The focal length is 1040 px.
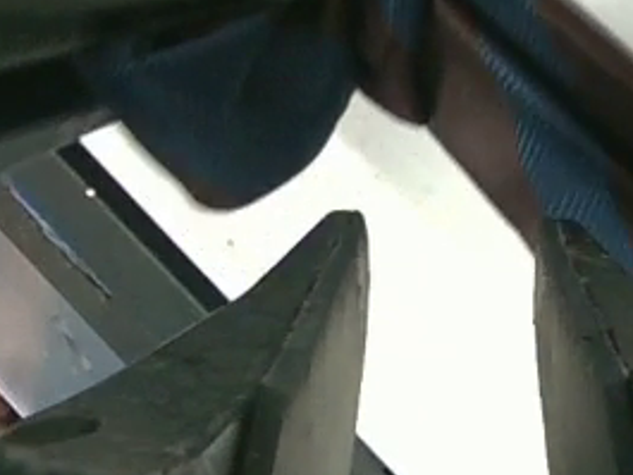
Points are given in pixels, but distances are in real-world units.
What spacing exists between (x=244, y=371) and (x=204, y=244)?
9.24 inches

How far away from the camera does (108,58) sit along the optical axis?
0.148 m

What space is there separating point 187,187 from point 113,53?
0.077 ft

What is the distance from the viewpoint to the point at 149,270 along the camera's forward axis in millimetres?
382

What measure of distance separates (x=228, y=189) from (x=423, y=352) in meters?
0.115

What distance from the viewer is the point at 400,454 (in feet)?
1.047

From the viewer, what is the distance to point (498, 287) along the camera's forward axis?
8.44 inches

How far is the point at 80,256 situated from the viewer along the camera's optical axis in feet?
1.413

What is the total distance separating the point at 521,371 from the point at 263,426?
6.24 inches

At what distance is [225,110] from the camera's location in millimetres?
151

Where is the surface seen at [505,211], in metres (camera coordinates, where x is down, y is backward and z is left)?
(-0.005, -0.179, -0.033)

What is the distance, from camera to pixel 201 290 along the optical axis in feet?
1.178

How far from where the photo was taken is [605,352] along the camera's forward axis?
0.307 feet

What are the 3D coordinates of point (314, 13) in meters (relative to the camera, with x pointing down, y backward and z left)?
(-0.035, -0.162, 0.000)

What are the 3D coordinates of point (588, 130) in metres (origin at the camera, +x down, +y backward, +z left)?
(-0.016, -0.154, -0.042)

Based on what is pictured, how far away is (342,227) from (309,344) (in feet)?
0.147

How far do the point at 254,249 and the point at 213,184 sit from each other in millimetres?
140

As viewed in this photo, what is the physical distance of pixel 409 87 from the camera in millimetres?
174
